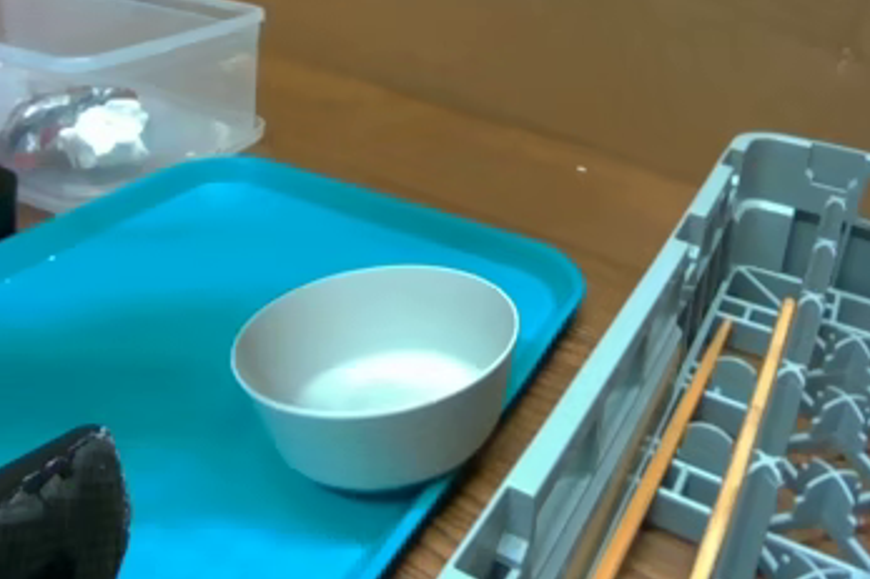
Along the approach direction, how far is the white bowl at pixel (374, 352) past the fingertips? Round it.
10 inches
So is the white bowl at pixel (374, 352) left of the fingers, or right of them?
Left
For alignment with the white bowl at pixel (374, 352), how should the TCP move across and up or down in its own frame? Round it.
Left: 3 inches / down: 7 inches
